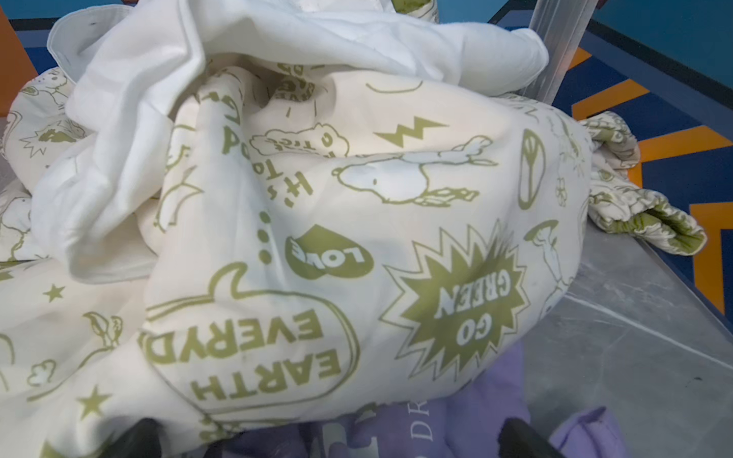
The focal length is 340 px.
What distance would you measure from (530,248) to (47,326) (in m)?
0.195

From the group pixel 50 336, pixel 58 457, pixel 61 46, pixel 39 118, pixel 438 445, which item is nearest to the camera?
pixel 58 457

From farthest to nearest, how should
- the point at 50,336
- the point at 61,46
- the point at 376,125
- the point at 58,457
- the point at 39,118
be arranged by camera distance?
the point at 61,46, the point at 39,118, the point at 376,125, the point at 50,336, the point at 58,457

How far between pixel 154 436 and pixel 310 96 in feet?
0.517

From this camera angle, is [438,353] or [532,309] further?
[532,309]

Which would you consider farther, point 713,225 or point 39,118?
point 713,225

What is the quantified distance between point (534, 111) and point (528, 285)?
0.080m

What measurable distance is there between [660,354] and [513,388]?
94 millimetres

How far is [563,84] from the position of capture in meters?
0.437

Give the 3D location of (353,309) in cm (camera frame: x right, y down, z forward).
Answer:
(-0.4, 2.1, 9.3)

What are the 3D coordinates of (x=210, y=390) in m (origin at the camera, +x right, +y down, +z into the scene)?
(-0.040, 0.039, 0.083)

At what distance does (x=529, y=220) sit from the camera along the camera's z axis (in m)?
0.160

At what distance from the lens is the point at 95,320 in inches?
4.51

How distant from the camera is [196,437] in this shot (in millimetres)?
90

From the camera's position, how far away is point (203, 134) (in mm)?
101

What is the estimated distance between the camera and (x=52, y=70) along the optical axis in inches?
10.47

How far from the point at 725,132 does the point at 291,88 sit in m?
0.317

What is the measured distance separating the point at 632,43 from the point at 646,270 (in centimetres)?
21.9

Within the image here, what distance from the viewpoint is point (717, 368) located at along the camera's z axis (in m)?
0.205

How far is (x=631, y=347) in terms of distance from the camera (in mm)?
210

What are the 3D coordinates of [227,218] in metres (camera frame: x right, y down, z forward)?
(-0.038, -0.003, 0.090)

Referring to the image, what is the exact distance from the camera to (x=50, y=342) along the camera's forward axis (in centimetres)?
10.5

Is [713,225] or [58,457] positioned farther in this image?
[713,225]
